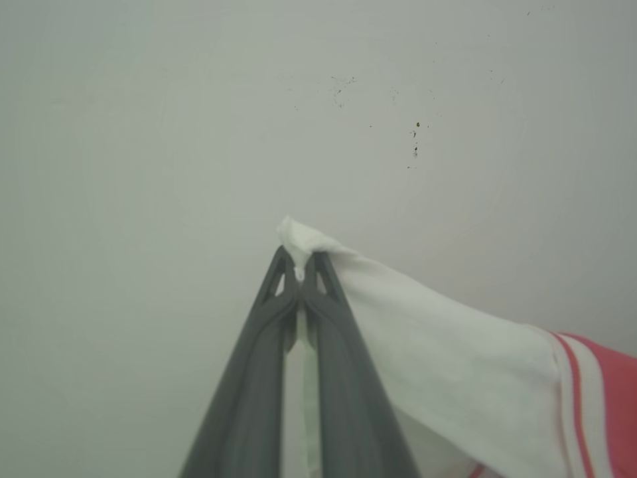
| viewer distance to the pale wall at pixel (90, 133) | 34.4 cm |
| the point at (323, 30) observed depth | 36.6 cm |
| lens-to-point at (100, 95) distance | 33.7 cm |
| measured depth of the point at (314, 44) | 36.7 cm |
